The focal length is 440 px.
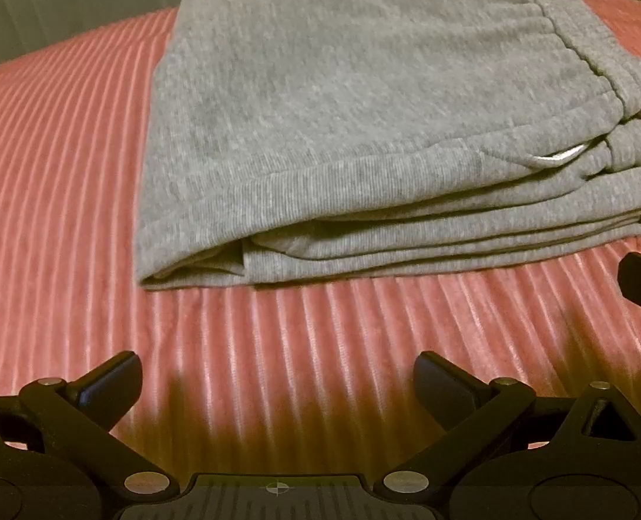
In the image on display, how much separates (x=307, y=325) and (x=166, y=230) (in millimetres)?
80

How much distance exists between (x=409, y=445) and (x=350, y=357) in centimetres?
5.0

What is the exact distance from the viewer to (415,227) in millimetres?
208

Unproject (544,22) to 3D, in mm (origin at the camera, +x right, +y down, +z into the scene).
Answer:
(165, -165, 253)

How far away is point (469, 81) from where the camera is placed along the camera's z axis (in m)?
0.24

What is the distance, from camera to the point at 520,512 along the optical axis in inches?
2.16

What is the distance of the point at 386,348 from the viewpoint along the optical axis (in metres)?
0.20

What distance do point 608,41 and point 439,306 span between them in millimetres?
234

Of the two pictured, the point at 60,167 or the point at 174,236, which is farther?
the point at 60,167

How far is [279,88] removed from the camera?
0.24 m

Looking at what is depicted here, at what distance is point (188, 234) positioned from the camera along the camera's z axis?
0.610 feet

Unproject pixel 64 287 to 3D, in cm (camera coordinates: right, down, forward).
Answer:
(-14.4, 1.7, 22.0)

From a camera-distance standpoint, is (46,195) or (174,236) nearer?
(174,236)

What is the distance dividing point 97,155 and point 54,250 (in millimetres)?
80

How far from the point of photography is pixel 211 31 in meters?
0.24

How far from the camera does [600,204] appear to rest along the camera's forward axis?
8.59 inches

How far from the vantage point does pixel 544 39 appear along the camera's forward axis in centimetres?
25.1

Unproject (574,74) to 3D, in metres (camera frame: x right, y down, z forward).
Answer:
(0.170, -0.118, 0.236)

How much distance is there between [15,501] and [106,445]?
2.1 centimetres

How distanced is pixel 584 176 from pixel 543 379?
11.6 cm
